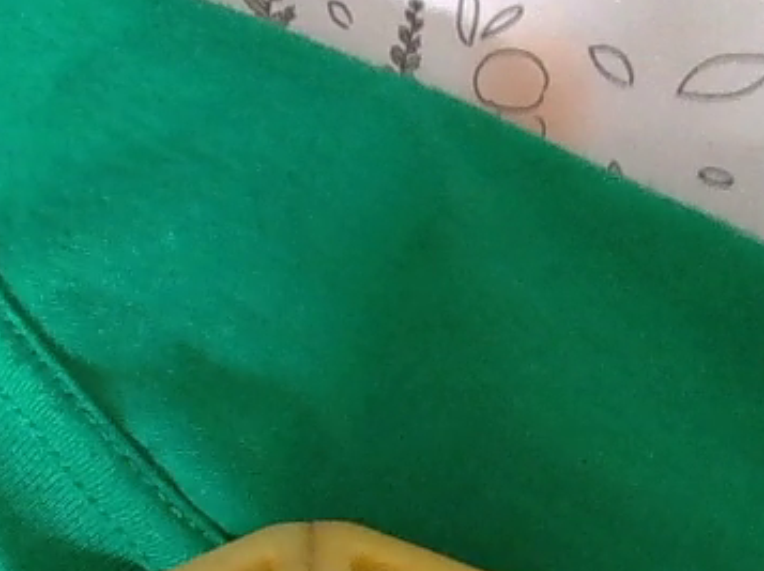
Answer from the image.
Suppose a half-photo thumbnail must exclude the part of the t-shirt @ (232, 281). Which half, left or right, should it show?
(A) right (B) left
(A)

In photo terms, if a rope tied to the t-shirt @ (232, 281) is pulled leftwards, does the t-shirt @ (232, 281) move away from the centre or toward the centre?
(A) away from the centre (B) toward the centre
(A)

